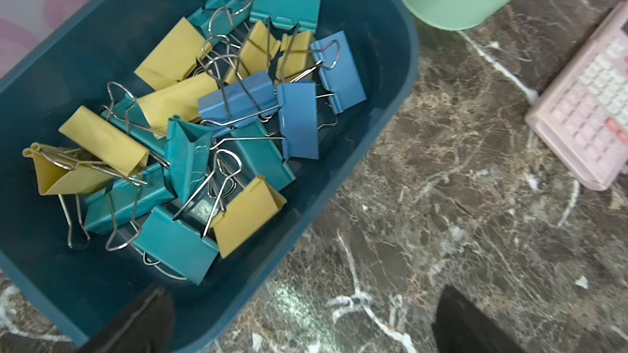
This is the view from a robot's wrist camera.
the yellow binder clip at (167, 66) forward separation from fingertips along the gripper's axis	14.5 cm.
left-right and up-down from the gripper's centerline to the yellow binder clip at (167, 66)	9.5 cm to the left, 3.5 cm up.
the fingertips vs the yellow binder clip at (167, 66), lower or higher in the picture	Lower.
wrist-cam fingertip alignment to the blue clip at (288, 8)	0.9 cm to the left, 6.8 cm up.
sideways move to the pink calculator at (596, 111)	24.6 cm to the right.
